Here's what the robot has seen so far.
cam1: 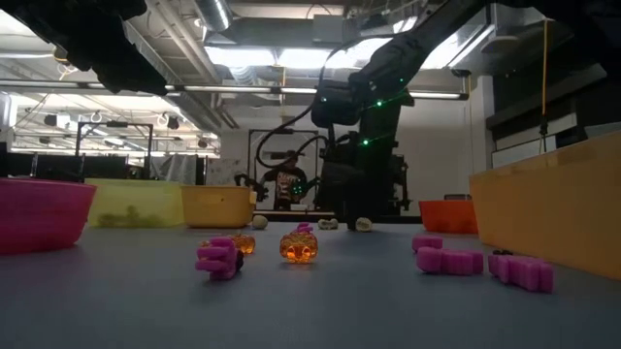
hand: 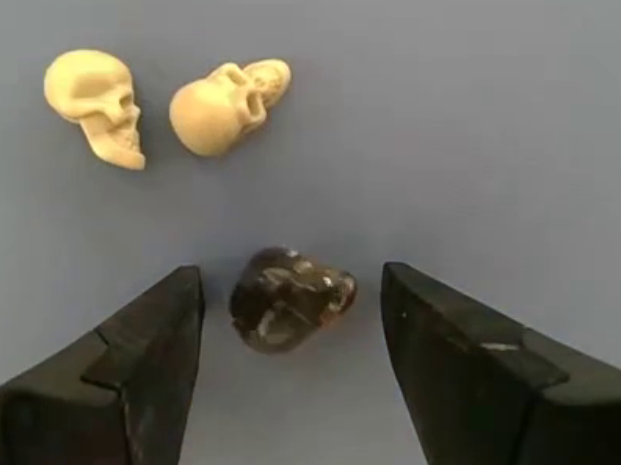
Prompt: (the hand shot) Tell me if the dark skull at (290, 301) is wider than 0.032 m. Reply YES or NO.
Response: NO

